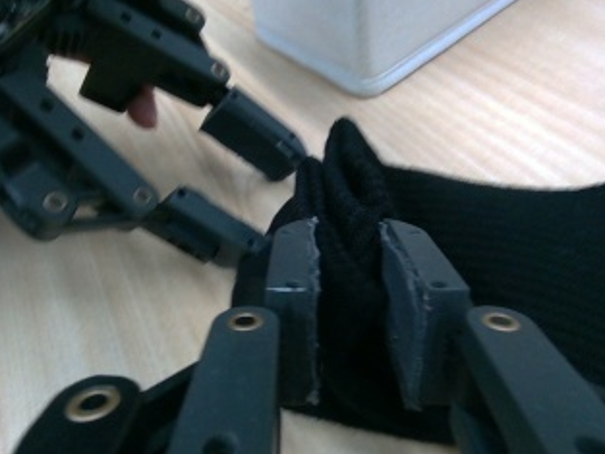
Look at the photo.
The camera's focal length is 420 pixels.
Question: Which would the camera see as farther away: point (53, 194) or point (304, 58)?
Answer: Point (304, 58) is the farther one.

Question: Out of point (28, 288) and point (455, 55), which is closer in?
Answer: I'd say point (28, 288).

Question: the camera and point (476, 333) less than 10 cm apart? Answer yes or no.
Answer: yes

Question: Quick one: depth of point (49, 18) (centimeters)?
Answer: The camera is 12.6 cm from point (49, 18).

Question: How far from the camera would you say point (211, 128) is (centimeters)?
Answer: Approximately 16.4 cm.

